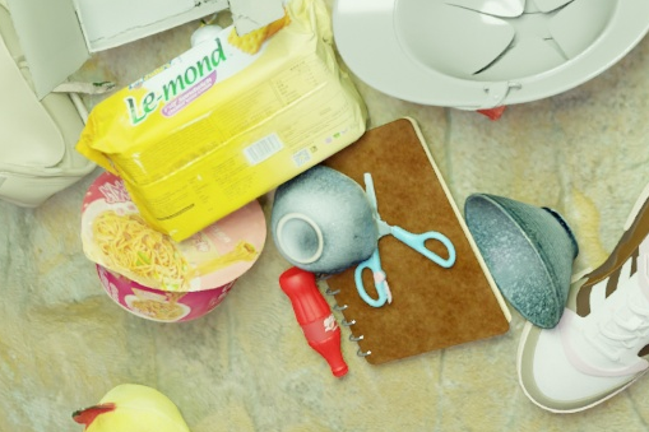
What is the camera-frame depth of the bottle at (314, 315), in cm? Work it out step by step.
Edges: (291, 266), (344, 376)
Actual span parallel to the image plane ≈ 12.2 cm
Span in pixels = √((344 - 291)² + (376 - 266)²) = 122 px
Focal length ≈ 1170 px
Distance = focal length × actual span / span in pixels = 1170 × 12.2 / 122 = 117.0 cm
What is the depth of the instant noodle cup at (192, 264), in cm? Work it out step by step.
Edges: (81, 237), (266, 237)
Actual span parallel to the image plane ≈ 18.1 cm
Span in pixels = 266 - 81 = 185 px
Distance = focal length × actual span / span in pixels = 1170 × 18.1 / 185 = 114.5 cm
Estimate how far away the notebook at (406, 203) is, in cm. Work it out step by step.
Edges: (368, 129), (473, 342)
Actual span parallel to the image plane ≈ 22.7 cm
Span in pixels = √((473 - 368)² + (342 - 129)²) = 237 px
Distance = focal length × actual span / span in pixels = 1170 × 22.7 / 237 = 112.1 cm
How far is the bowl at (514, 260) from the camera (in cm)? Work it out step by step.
Edges: (482, 193), (548, 329)
Actual span parallel to the image plane ≈ 13.5 cm
Span in pixels = √((548 - 482)² + (329 - 193)²) = 151 px
Distance = focal length × actual span / span in pixels = 1170 × 13.5 / 151 = 104.6 cm
